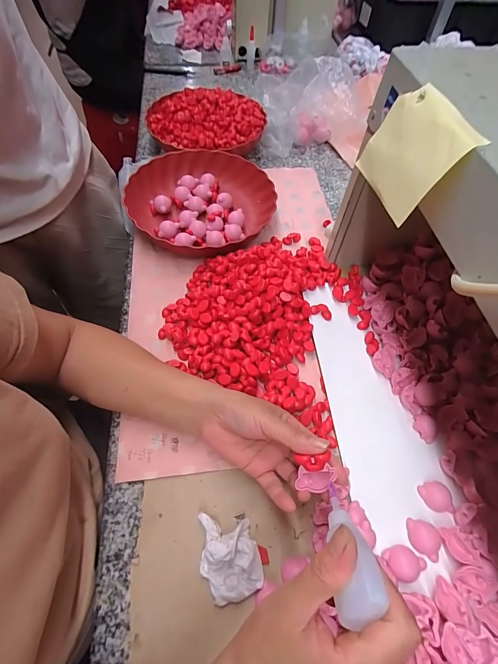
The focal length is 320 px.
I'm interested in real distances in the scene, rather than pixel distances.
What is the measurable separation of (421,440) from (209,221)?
1.418 ft

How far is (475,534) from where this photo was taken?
306 millimetres

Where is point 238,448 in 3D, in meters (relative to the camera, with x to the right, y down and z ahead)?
(-0.010, 0.116, 0.315)

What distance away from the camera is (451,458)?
344 mm

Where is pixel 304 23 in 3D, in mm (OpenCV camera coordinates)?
(157, -877, 898)

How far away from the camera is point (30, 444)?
0.249 m

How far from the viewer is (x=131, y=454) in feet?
1.174

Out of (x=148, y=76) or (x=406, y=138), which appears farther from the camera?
(x=148, y=76)

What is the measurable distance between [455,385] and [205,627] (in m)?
0.361

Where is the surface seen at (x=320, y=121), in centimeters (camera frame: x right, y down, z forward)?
(15.2, -44.6, 67.1)

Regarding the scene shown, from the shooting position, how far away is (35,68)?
376 millimetres

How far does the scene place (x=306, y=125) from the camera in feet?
2.219

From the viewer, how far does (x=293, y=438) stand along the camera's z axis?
28.2cm

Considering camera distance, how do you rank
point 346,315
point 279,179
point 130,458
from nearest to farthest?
point 130,458 < point 346,315 < point 279,179

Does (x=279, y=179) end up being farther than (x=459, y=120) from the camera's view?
Yes

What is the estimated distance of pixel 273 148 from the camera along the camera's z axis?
2.164ft

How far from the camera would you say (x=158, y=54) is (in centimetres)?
94.9

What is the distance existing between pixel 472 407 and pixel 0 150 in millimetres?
584

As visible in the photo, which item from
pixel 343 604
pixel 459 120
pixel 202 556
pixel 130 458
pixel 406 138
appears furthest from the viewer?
pixel 130 458

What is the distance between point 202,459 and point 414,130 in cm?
36.6

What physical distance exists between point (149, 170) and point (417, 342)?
513 millimetres
